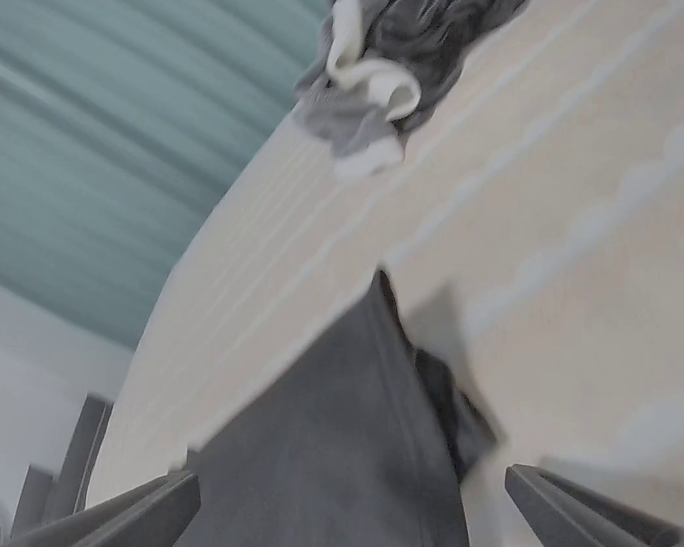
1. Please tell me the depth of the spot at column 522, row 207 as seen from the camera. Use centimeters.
15 centimeters
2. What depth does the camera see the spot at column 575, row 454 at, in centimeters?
8 centimeters
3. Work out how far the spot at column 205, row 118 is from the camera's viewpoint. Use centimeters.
144 centimeters
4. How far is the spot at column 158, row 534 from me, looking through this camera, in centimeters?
6 centimeters
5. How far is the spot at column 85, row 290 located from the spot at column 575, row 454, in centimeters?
260 centimeters
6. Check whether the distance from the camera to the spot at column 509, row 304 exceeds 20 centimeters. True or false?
false
